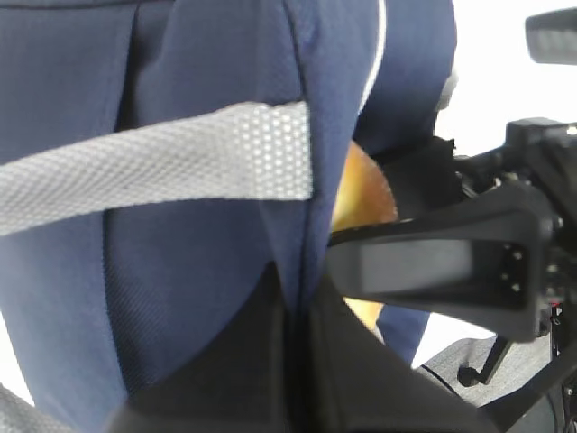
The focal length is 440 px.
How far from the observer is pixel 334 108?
0.101 m

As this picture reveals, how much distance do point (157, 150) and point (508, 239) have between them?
0.121 meters

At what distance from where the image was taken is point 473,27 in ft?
1.320

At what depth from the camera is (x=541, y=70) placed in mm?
452

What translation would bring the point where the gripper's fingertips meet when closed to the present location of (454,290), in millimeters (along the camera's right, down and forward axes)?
(57, 0, 39)

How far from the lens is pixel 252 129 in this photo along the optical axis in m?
0.098

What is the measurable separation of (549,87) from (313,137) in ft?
1.511

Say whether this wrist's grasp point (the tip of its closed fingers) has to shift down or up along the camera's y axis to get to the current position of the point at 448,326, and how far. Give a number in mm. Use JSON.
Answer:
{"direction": "down", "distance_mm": 91}

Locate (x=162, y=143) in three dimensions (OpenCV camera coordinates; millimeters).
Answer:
(-29, -13, 101)

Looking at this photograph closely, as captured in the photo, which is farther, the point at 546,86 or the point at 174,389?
the point at 546,86

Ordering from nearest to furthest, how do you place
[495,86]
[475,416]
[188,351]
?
[475,416]
[188,351]
[495,86]

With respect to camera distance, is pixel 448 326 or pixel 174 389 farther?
pixel 448 326

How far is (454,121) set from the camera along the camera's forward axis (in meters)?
0.405

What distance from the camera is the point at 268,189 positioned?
10.2 cm

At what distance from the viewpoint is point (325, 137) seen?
10.0cm

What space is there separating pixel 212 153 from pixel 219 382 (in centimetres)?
5.3

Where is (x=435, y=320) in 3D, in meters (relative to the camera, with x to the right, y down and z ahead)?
(0.142, 0.115, 0.429)

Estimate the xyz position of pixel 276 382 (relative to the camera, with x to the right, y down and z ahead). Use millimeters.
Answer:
(-2, 26, 64)

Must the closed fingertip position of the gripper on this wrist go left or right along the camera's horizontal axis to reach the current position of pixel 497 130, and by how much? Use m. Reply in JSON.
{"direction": "right", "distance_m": 0.200}

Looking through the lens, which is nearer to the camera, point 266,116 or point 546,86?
point 266,116

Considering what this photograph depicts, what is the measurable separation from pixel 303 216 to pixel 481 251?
0.085 meters

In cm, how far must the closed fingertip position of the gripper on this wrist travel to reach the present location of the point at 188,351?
4.4

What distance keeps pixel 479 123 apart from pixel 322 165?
368 mm

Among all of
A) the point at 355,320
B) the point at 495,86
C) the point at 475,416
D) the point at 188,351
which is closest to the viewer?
the point at 475,416

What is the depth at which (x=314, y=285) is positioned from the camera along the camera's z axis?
100 mm

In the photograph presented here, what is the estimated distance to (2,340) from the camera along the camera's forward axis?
0.286 metres
